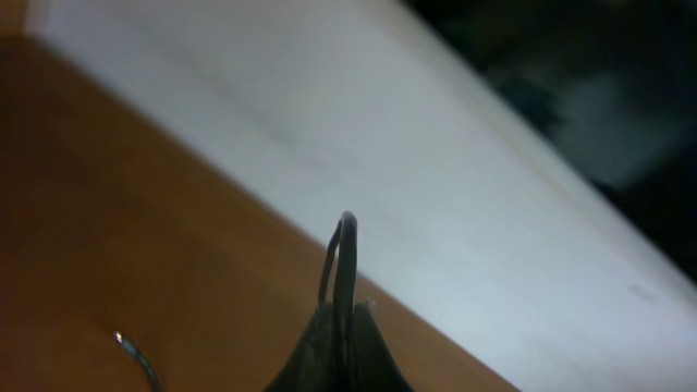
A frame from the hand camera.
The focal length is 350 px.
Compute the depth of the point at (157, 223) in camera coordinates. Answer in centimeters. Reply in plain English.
The range from the camera to the point at (157, 223) is 47.1 centimeters.
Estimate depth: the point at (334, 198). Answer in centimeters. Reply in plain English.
Measured from the camera, the point at (334, 198) is 63.5 centimeters away.
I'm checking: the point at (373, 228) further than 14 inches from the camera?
Yes
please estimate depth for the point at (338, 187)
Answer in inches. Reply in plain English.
The point at (338, 187) has a depth from the camera of 24.5 inches.
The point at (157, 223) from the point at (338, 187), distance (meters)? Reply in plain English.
A string stretched from the point at (157, 223) to the point at (338, 187) would measure 0.286 meters.
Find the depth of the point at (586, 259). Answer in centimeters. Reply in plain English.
In camera coordinates, the point at (586, 259) has a depth of 57.8 centimeters.
